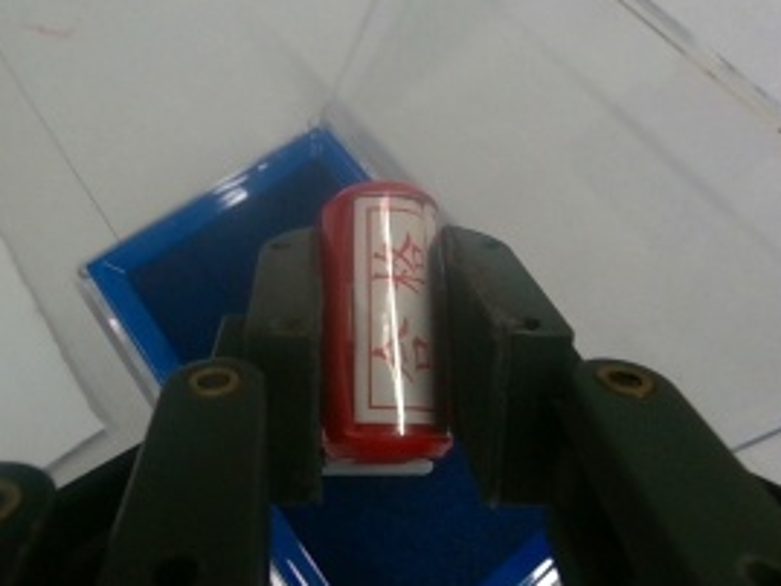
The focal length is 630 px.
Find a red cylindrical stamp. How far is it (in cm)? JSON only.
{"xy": [381, 419], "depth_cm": 8.8}
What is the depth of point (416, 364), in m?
0.091
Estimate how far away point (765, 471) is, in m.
0.171
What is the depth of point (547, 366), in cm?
7.5
